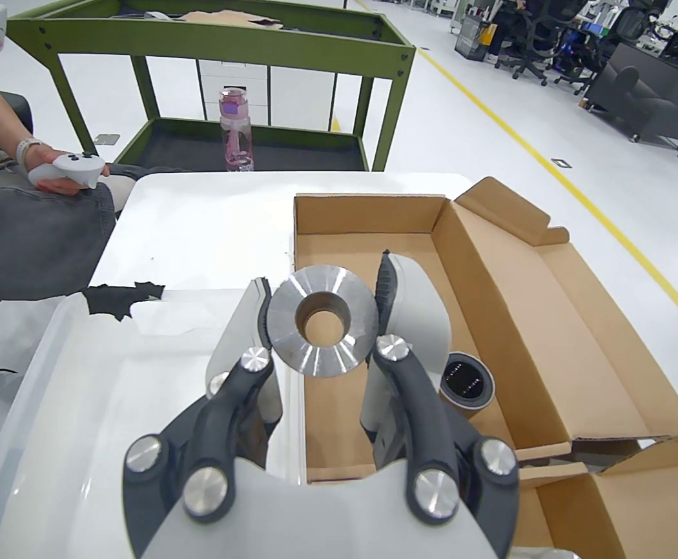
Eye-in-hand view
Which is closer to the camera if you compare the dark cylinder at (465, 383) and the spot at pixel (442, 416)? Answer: spot at pixel (442, 416)
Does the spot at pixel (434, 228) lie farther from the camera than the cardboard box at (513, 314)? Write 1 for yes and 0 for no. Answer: 1
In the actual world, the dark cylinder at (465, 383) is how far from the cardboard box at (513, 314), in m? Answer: 0.10
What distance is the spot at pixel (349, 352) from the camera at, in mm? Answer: 105
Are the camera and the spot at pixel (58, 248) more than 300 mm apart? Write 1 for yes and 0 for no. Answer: 1
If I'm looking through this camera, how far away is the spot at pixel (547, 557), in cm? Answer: 16
